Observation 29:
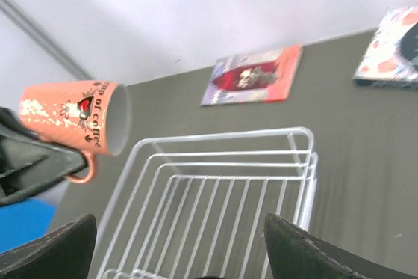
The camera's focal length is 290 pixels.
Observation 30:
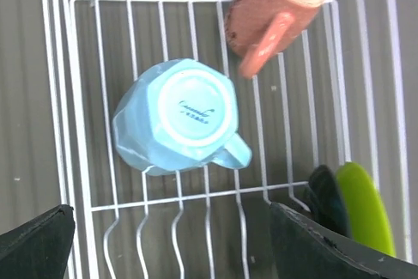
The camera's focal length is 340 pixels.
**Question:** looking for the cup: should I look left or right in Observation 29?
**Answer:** left

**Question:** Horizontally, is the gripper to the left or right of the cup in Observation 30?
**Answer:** left

